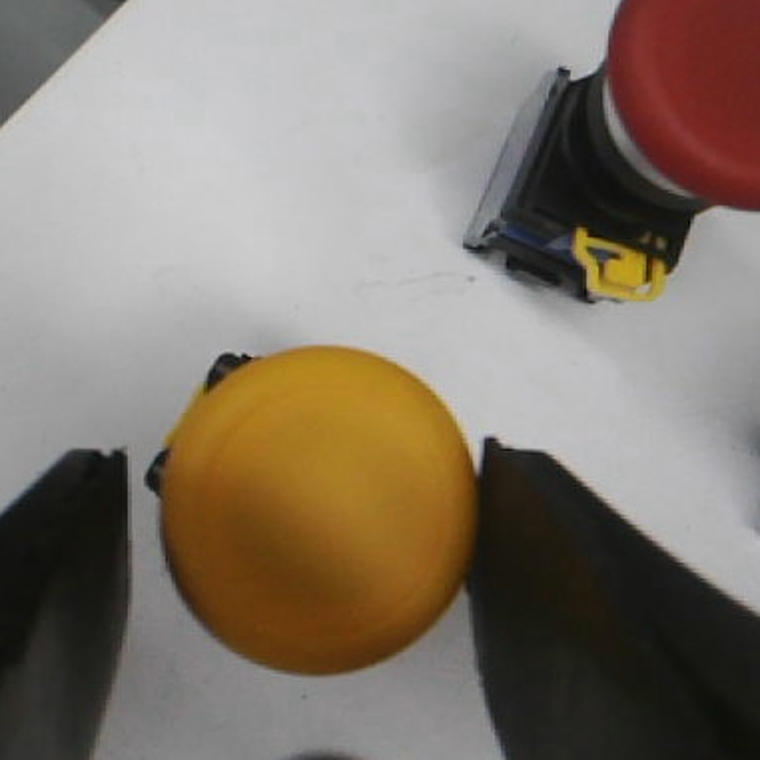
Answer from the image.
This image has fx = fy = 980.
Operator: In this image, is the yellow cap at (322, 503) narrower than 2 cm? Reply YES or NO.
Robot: NO.
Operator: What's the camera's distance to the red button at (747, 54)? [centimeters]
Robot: It's 12.8 cm away.
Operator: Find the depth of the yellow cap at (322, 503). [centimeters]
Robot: I'd say 11.6 cm.
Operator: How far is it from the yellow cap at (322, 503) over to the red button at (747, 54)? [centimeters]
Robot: Close to 7.9 cm.
